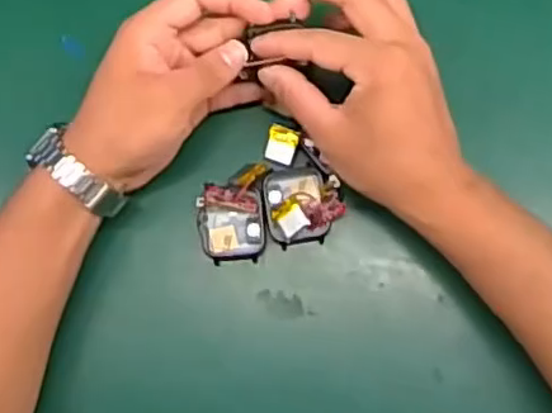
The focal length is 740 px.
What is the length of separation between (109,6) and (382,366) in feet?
0.914

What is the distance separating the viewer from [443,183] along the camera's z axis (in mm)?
381

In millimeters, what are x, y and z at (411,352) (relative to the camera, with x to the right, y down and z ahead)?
(80, 86, 431)

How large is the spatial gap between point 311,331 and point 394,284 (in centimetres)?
5.6

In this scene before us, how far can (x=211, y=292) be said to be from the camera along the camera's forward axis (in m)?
0.438

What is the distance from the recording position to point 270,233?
440mm

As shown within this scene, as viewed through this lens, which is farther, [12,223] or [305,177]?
[305,177]

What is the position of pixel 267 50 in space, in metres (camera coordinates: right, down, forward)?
(-0.005, -0.086, 0.405)

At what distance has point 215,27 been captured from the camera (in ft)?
1.334

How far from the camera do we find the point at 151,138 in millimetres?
391

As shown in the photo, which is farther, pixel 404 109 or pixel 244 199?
pixel 244 199

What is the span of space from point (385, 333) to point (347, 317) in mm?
24

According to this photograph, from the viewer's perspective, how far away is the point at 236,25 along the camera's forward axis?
0.405 m

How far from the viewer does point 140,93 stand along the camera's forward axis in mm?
386

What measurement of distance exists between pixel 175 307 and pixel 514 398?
0.201 meters

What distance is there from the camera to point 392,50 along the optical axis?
363mm

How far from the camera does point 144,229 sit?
44.0cm

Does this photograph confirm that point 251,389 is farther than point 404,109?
Yes

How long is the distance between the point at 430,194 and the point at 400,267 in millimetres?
73

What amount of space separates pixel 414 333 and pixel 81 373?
19.3cm

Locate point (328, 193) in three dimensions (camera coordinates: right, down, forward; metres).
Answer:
(0.030, -0.008, 0.430)
